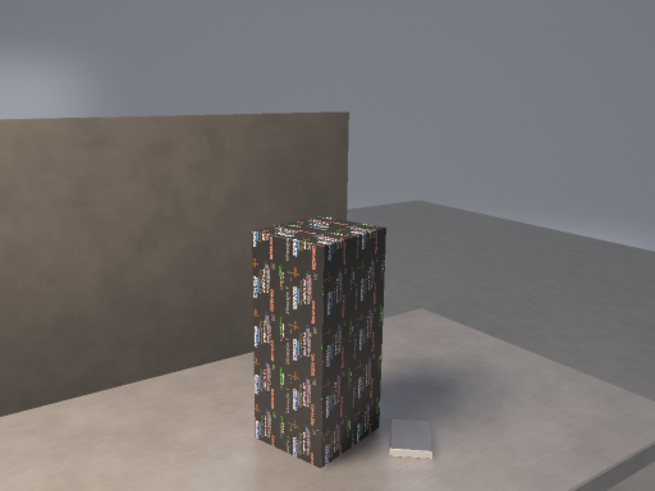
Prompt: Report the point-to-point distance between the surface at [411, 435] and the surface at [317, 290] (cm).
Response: around 23 centimeters

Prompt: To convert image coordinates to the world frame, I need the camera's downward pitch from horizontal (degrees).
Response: around 14 degrees

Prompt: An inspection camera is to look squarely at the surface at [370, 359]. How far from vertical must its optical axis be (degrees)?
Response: around 90 degrees

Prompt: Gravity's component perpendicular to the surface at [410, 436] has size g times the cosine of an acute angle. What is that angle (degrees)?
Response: around 0 degrees

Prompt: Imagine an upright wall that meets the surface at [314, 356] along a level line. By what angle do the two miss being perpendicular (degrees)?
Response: around 90 degrees

